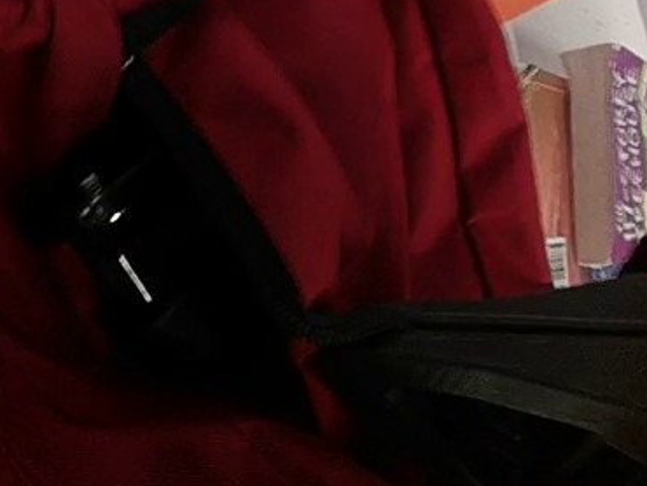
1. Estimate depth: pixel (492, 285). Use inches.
approximately 8.3 inches
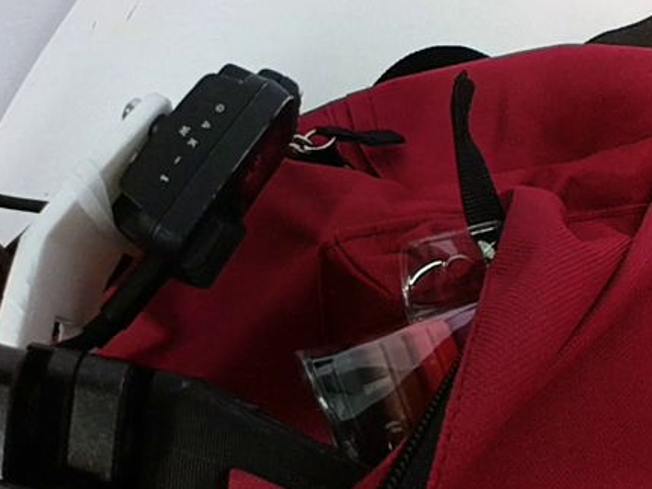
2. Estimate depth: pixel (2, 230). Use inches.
approximately 16.1 inches
